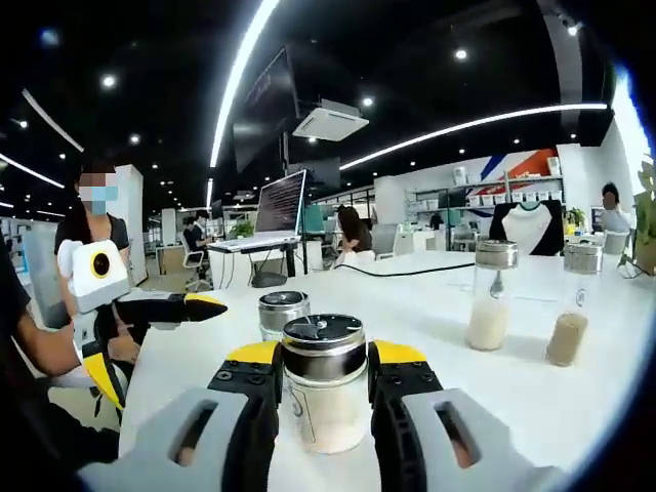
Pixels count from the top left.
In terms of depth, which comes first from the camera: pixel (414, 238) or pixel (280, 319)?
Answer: pixel (280, 319)
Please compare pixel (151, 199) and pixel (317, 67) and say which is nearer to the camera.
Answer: pixel (317, 67)
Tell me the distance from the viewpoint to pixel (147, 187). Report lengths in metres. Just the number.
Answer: 4.48
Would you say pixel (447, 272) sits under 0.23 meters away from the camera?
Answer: no
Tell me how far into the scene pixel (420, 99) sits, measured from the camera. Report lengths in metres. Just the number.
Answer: 2.69
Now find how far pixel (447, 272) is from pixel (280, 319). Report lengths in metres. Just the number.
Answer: 0.58
